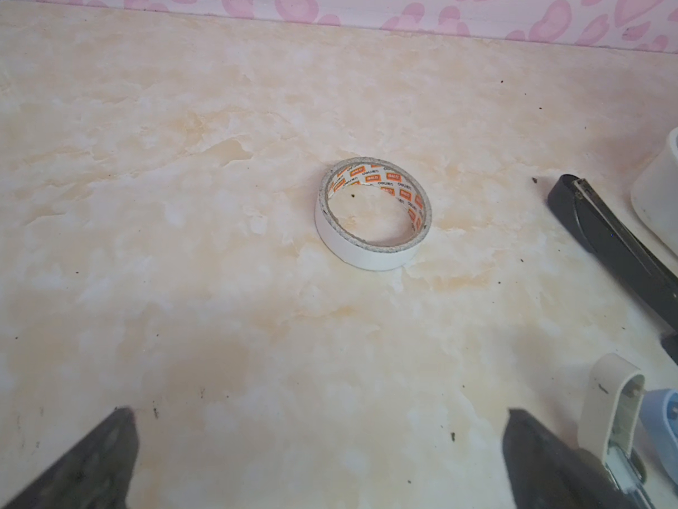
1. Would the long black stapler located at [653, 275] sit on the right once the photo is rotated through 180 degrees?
no
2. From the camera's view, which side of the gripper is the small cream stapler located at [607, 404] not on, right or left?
left
